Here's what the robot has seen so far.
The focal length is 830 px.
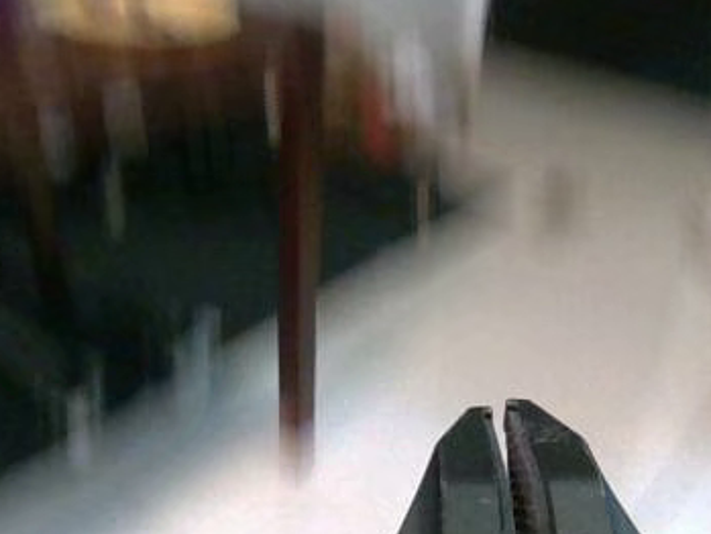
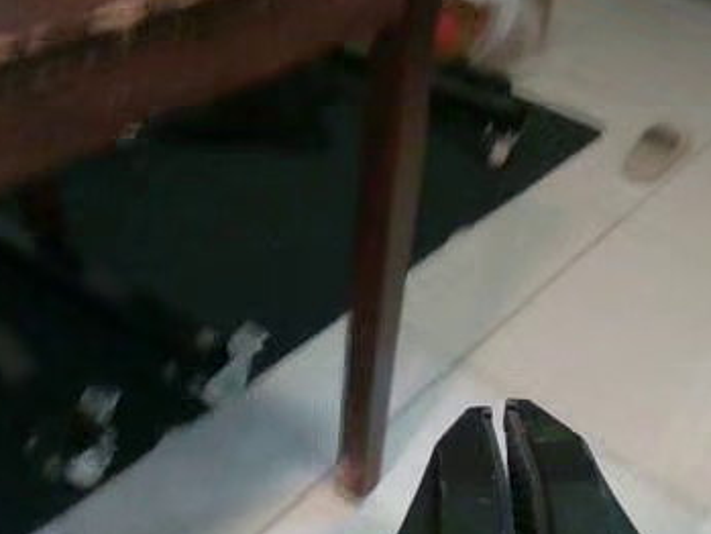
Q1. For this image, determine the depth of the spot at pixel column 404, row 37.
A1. It's 62.0cm away.

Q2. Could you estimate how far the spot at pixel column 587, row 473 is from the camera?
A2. 8.4cm, roughly.

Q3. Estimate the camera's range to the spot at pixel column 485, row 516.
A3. Somewhere near 7.9cm.

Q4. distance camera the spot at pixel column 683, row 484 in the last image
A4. I'd estimate 103.7cm.

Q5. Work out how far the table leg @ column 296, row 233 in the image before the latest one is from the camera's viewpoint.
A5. Roughly 107.5cm from the viewpoint.

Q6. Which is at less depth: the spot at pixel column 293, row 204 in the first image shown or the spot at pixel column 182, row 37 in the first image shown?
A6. The closer one is the spot at pixel column 182, row 37 in the first image shown.

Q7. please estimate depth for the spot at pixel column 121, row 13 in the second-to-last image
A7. Estimated at 84.3cm.

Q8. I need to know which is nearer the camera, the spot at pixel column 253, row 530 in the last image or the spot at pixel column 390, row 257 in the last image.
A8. The spot at pixel column 390, row 257 in the last image is in front.

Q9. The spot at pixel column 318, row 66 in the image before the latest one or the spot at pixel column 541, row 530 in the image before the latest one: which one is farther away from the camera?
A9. My answer is the spot at pixel column 318, row 66 in the image before the latest one.

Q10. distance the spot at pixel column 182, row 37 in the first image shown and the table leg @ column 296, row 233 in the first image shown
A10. About 31.1cm, straight-line.

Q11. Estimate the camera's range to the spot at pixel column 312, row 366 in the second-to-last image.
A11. It's about 121.3cm away.

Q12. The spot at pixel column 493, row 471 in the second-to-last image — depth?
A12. About 8.6cm from the camera.

